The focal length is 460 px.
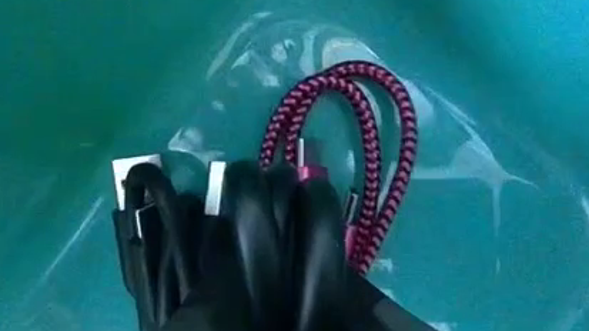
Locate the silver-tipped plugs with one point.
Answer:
(123, 167)

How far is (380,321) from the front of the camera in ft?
0.224

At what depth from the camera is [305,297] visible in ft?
0.243

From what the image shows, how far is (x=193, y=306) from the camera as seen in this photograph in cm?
7.2

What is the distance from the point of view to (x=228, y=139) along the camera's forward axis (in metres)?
0.127

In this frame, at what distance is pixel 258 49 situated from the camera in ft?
0.416

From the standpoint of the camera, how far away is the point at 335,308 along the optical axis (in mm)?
71

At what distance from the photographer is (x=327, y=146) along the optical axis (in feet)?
0.439
